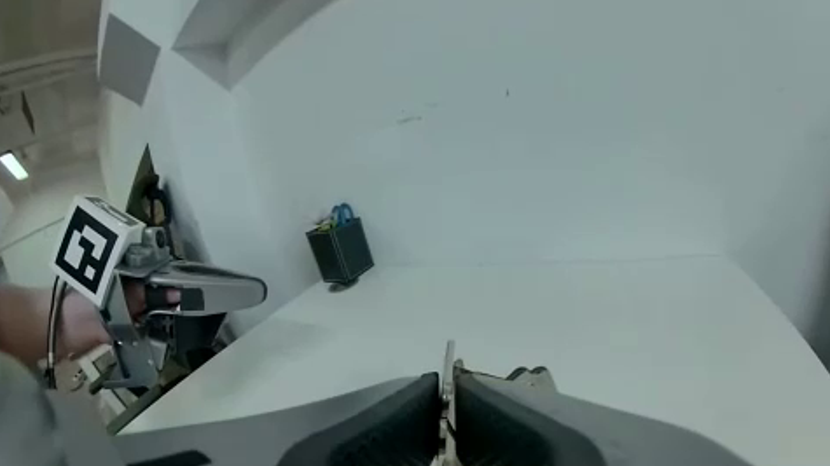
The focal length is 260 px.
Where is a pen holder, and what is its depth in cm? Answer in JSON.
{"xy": [341, 250], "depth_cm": 56.6}
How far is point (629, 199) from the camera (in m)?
0.388
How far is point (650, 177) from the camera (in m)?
0.361
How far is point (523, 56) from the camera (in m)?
0.368
